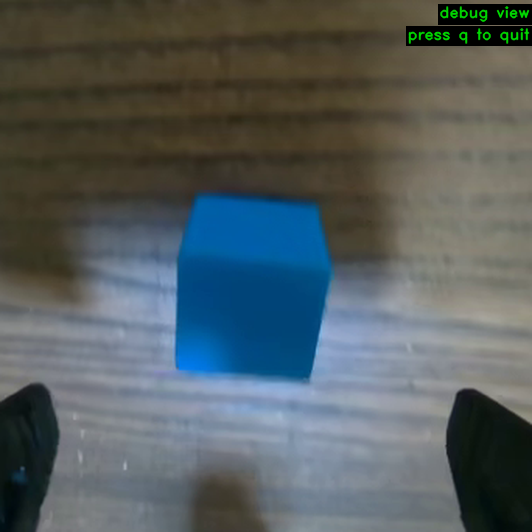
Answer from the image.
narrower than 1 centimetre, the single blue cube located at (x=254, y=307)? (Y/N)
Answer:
N
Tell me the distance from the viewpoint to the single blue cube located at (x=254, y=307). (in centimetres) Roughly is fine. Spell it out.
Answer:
nine centimetres
